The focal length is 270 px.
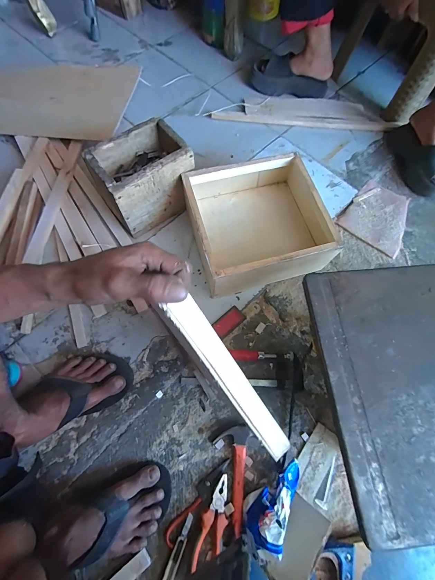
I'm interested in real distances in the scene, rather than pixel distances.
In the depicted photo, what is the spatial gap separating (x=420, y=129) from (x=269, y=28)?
0.76m

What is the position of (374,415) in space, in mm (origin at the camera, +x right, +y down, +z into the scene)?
(197, 158, 345)

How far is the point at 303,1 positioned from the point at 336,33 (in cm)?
16.3

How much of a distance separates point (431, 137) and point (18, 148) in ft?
3.72

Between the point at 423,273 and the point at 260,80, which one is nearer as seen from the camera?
the point at 423,273

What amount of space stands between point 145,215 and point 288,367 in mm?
472

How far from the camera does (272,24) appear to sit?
1074mm

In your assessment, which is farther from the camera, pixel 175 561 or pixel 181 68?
pixel 181 68

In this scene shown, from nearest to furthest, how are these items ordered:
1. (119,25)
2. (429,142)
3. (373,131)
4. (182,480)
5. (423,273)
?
(423,273) < (182,480) < (429,142) < (373,131) < (119,25)

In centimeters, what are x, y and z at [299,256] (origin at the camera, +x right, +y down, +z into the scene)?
(16.6, -6.8, 55.7)

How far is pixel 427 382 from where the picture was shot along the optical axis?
0.36m

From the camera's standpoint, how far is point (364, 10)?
81.2cm

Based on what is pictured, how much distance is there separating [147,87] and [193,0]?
453 millimetres

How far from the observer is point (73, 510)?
45.9 cm

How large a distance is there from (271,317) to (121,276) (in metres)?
0.46

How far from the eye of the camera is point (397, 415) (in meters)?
0.34

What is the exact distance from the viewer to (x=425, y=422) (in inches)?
13.39

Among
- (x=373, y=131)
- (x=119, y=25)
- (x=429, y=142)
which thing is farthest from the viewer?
(x=119, y=25)

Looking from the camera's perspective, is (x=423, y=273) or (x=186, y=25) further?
(x=186, y=25)

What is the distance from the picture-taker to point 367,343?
379mm

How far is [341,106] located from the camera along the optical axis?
0.87 metres

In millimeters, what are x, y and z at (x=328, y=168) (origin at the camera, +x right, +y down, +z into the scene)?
(321, -352, 792)

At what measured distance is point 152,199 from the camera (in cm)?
61.5
